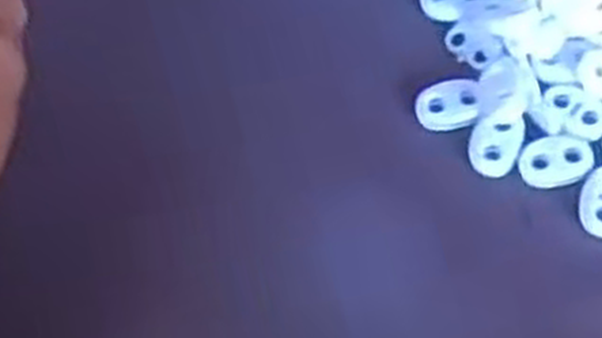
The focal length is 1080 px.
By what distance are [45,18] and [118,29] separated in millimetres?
23

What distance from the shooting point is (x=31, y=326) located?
0.335 meters

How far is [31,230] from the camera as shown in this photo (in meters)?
0.332

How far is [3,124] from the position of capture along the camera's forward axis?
0.313 metres

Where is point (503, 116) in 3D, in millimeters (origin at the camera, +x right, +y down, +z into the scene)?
(62, -16, 328)

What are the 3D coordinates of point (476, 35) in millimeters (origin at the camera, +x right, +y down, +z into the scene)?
(56, -43, 343)

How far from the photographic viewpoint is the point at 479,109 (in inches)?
13.05

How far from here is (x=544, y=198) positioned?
0.320 m

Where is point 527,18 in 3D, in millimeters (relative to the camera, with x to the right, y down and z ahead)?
(71, -47, 334)

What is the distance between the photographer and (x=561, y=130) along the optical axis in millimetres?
324

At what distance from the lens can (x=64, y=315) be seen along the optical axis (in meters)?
0.333

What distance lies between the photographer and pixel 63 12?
0.366m

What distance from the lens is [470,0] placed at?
34.6 cm

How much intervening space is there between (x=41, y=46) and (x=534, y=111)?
15.8 cm
